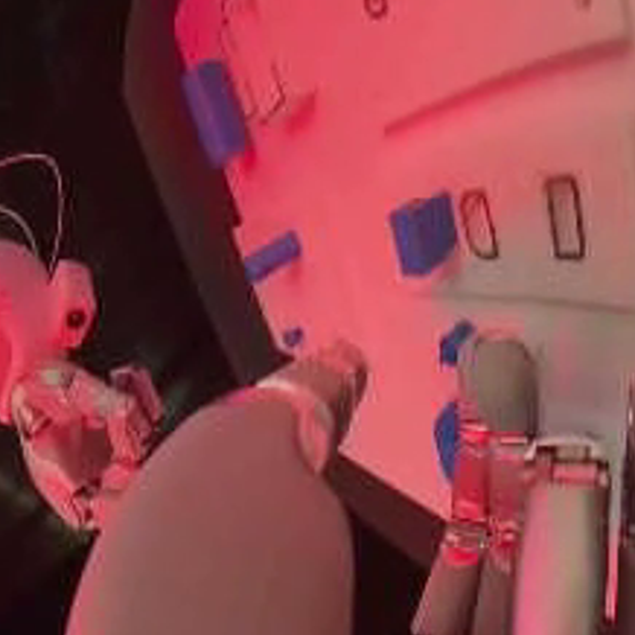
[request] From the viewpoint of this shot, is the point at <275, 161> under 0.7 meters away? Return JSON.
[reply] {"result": true}
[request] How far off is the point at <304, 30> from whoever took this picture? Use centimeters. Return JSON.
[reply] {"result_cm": 19.3}
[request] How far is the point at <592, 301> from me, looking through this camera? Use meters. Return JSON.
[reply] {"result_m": 0.116}
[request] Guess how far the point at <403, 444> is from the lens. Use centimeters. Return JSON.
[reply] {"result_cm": 28.6}
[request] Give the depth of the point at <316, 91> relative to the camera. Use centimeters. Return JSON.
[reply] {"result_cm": 20.5}
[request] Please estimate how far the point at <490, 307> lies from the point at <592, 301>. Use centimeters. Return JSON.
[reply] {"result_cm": 5.3}
